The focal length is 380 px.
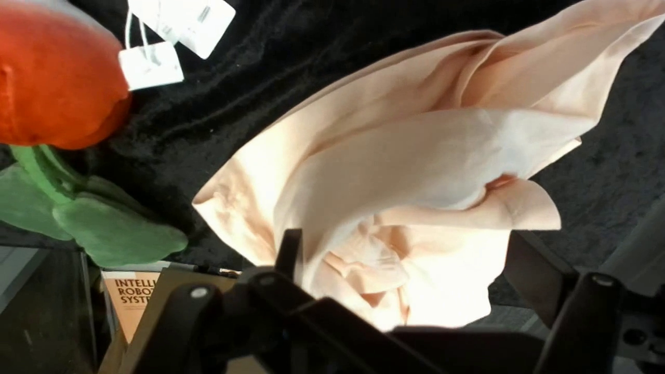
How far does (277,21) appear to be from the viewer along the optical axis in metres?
0.208

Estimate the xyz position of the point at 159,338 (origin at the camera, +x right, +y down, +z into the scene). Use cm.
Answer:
(-4.1, 3.5, 8.9)

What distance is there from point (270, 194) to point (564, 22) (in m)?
0.184

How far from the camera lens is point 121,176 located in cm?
26.4

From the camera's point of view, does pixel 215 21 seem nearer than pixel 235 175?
Yes

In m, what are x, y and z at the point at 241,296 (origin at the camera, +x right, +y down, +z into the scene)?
(-0.027, 0.032, 0.113)

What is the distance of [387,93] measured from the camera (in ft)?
0.690

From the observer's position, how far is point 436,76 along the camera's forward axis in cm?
20.5

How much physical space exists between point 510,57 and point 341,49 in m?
0.091

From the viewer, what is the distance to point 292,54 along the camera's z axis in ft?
0.717

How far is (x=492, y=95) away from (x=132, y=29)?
0.196 meters

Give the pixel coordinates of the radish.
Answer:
(57, 78)

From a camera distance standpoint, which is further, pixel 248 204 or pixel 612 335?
pixel 248 204

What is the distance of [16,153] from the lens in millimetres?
195

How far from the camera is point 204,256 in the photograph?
0.311m

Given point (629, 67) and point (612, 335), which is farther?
point (629, 67)

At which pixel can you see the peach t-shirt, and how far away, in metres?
[426, 156], 0.183 metres

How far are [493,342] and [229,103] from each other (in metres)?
0.198

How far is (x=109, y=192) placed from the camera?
0.779ft
